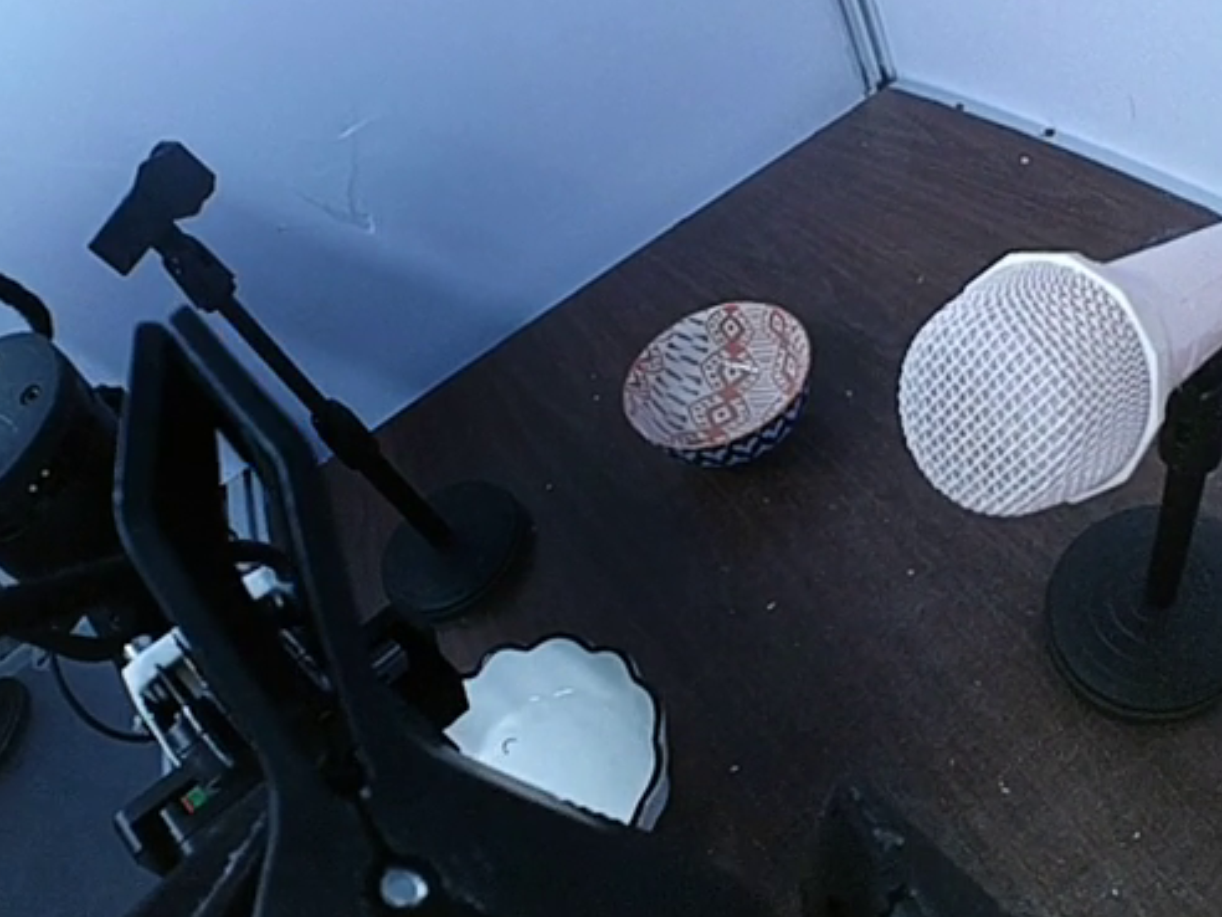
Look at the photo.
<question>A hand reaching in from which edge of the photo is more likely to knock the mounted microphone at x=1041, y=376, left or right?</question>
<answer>right</answer>
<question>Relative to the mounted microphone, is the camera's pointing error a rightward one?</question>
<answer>no</answer>
